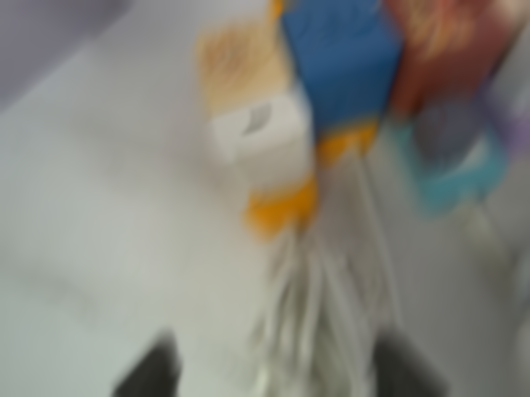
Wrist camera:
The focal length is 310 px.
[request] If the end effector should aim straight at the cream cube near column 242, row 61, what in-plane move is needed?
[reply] Left: 0.020 m, then up: 0.064 m
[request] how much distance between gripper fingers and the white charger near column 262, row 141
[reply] Approx. 0.094 m
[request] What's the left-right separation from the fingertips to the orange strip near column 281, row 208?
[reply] Right: 0.004 m
